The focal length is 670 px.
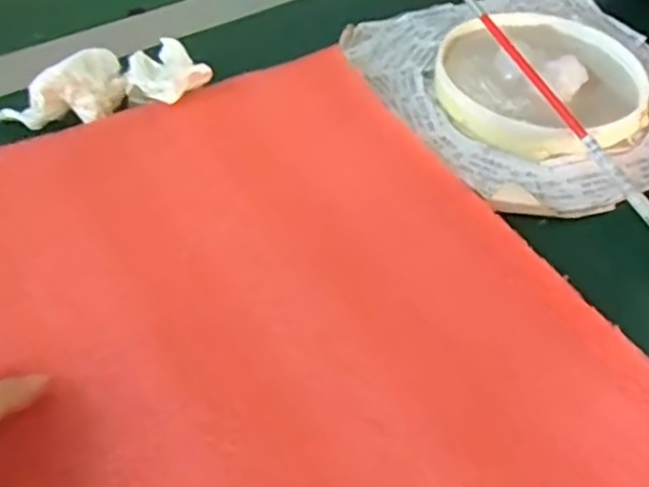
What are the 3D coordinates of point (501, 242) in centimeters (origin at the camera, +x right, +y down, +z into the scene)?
(8.2, -0.1, 30.9)

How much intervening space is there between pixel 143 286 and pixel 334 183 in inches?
4.14

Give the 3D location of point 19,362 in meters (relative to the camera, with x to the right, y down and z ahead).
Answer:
(-0.118, 0.046, 0.258)

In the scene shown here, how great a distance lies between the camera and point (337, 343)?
10.73 inches

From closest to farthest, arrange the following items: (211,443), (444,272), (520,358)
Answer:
(211,443) < (520,358) < (444,272)

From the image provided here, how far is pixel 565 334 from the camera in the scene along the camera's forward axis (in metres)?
0.276

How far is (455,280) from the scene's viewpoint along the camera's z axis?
0.294 metres

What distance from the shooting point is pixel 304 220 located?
1.033 feet

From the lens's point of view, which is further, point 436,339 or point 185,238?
point 185,238

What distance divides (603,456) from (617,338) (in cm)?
5.3

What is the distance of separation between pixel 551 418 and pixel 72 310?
0.197 m

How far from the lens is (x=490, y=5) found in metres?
0.464

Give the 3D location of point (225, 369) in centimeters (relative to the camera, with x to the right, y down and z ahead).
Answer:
(-3.9, 5.0, 26.3)

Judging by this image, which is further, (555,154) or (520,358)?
(555,154)

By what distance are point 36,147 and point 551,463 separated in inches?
11.00

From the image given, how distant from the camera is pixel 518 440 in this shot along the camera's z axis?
246 mm

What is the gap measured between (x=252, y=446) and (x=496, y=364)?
101 mm

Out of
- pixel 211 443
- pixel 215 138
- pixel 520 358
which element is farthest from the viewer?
pixel 215 138

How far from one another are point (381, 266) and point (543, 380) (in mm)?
83

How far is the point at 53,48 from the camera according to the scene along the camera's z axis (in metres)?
0.432

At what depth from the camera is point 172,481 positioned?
9.23 inches

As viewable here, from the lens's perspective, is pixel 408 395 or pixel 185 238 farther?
pixel 185 238

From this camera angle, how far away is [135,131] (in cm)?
34.9
